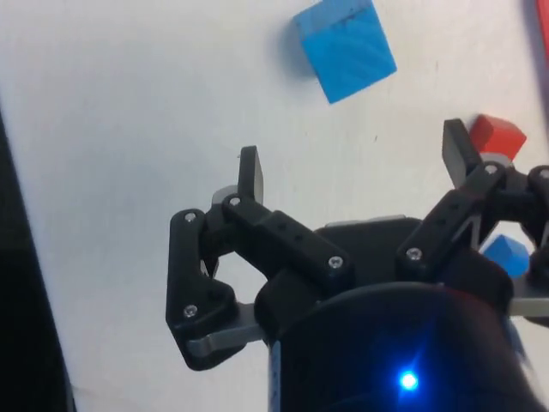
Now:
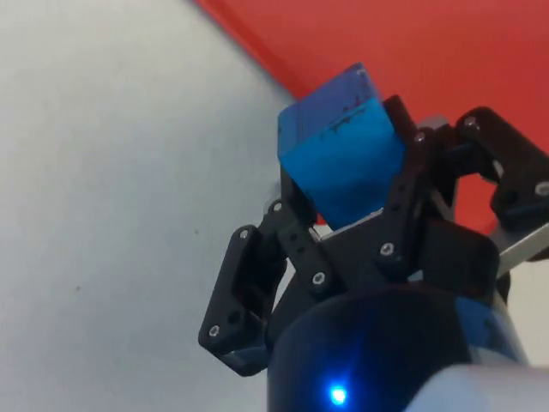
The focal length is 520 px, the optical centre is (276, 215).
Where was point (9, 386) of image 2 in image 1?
[112, 247]
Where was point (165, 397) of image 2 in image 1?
[251, 298]
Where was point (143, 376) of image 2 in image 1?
[244, 272]
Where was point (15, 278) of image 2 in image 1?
[185, 141]
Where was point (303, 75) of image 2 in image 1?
out of view
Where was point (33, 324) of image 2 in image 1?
[174, 192]
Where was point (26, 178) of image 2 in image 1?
[256, 45]
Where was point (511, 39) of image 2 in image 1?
out of view
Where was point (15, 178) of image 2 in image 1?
[245, 42]
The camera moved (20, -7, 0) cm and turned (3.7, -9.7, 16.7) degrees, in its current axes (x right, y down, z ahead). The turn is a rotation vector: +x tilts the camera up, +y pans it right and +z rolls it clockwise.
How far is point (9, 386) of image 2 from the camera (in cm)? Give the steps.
In image 1: (112, 247)
Lens distortion: small
With the camera's turn undone = (112, 247) rotated by (-3.7, 9.7, -16.7) degrees = (223, 311)
Shift in x = 223 − 9 = 214 px
Pixels from centre = 223 − 276 = -53 px
Depth = (focal length × move right − pixels from centre × move ahead) / shift = (520 × 20 − (-53) × 0) / 214 = (10400 − 0) / 214 = 10400 / 214 = 48.6 cm
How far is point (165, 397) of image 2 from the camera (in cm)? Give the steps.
In image 1: (251, 298)
Lens distortion: small
With the camera's turn undone = (251, 298) rotated by (-3.7, 9.7, -16.7) degrees = (369, 324)
Shift in x = 369 − 165 = 204 px
Pixels from centre = 369 − 276 = 93 px
Depth = (focal length × move right − pixels from centre × move ahead) / shift = (520 × 20 − 93 × 0) / 204 = (10400 − 0) / 204 = 10400 / 204 = 51.0 cm
